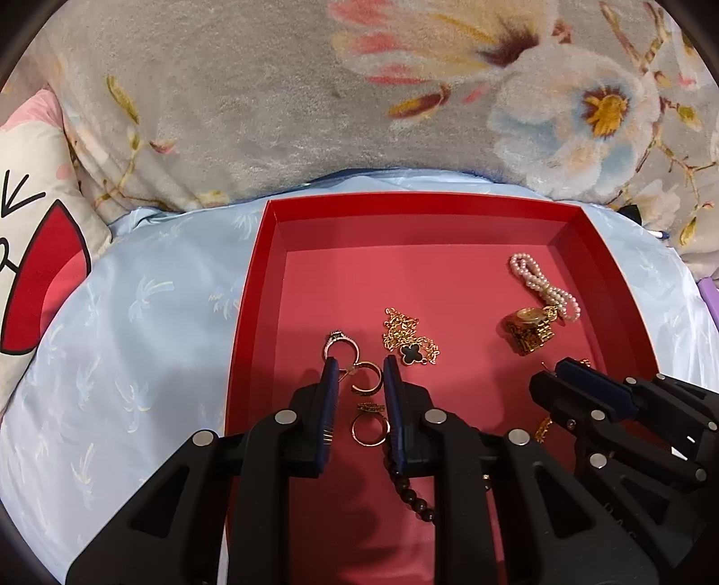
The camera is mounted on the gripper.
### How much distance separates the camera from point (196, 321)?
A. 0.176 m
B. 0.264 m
A.

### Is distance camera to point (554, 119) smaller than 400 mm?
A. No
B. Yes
B.

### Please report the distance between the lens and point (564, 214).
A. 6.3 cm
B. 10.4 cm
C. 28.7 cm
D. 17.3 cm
D.

